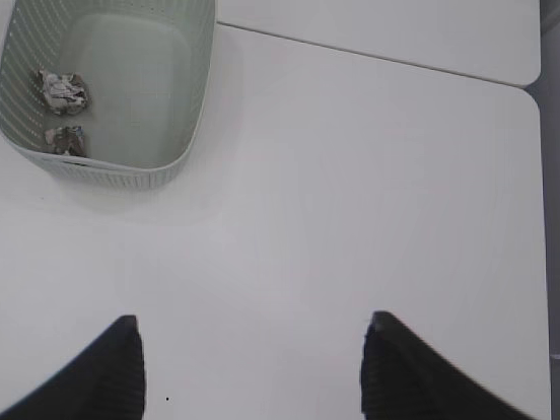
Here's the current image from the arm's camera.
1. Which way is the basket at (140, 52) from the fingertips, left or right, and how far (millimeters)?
left by 102mm
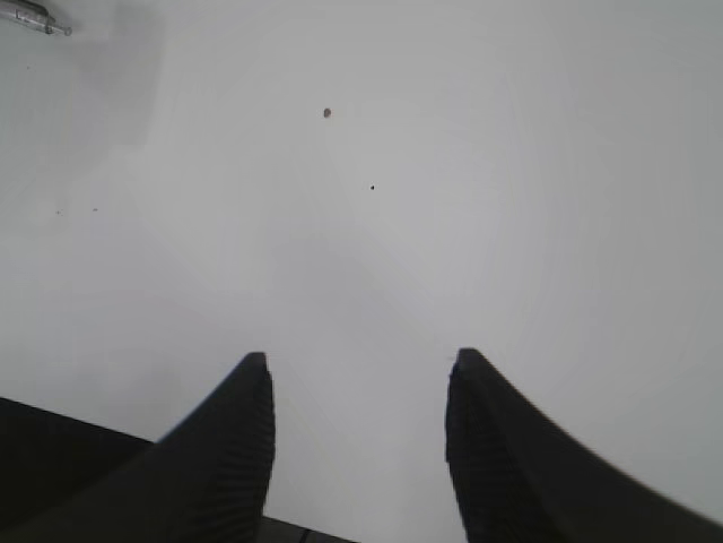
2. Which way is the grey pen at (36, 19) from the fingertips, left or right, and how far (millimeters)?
left by 193mm
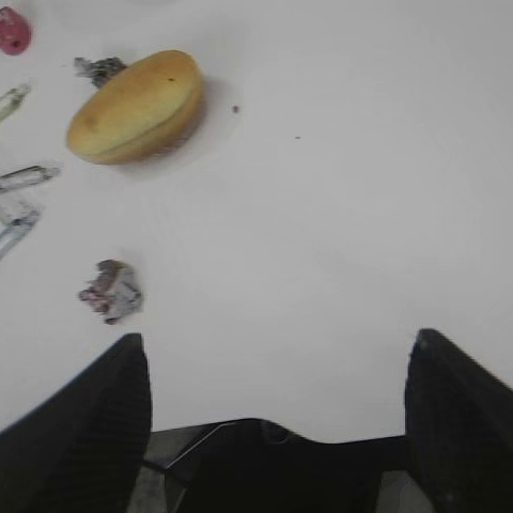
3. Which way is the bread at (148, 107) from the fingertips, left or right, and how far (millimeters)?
left by 85mm
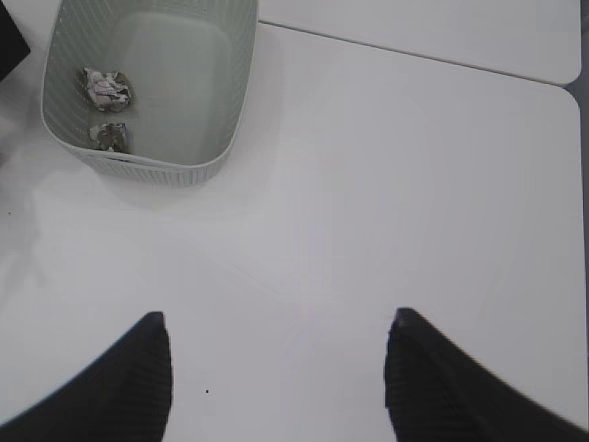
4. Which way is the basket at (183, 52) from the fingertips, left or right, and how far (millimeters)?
left by 87mm
